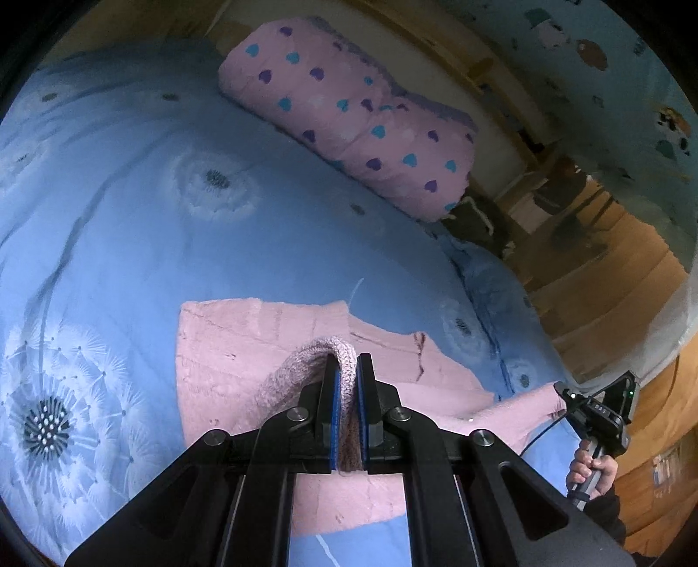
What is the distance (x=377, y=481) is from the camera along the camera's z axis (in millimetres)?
218

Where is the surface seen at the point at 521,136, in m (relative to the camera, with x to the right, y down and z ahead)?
(0.845, -0.768, 0.941)

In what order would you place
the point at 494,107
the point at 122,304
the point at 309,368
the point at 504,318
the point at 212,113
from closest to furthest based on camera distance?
the point at 309,368, the point at 122,304, the point at 212,113, the point at 504,318, the point at 494,107

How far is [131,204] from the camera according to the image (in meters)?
0.227

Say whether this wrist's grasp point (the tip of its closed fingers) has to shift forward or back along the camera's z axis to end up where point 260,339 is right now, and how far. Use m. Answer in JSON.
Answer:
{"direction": "forward", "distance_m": 0.108}

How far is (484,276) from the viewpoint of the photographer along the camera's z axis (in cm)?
80.5

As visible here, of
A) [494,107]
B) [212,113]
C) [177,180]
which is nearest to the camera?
[177,180]

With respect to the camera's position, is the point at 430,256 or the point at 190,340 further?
the point at 430,256

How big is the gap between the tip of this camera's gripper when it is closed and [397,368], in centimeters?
24.4

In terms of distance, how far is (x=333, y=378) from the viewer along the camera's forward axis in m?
0.099

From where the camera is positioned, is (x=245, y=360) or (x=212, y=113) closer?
(x=245, y=360)

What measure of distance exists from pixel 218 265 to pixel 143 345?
12.9 centimetres

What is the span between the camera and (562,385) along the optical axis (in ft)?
1.027

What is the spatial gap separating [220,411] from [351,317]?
0.716 ft

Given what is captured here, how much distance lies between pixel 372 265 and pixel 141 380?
416mm

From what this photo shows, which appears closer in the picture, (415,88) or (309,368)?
(309,368)

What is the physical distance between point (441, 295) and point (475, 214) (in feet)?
2.501

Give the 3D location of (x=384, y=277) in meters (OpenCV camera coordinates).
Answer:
(0.069, -0.031, 0.496)

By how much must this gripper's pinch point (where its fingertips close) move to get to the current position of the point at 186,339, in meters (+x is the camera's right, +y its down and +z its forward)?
(-0.133, 0.003, 0.060)

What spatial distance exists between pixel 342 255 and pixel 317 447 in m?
0.399

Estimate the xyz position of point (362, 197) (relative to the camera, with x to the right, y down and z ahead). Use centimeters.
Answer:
(4.1, -26.7, 70.9)

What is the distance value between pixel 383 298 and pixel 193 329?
315mm

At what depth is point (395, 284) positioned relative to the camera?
1.664 ft

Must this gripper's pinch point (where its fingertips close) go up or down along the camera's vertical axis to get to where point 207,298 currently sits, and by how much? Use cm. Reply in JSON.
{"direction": "up", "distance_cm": 3.0}

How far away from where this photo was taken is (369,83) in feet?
1.946

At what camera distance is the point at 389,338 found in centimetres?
38.2

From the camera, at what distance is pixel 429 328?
48.8cm
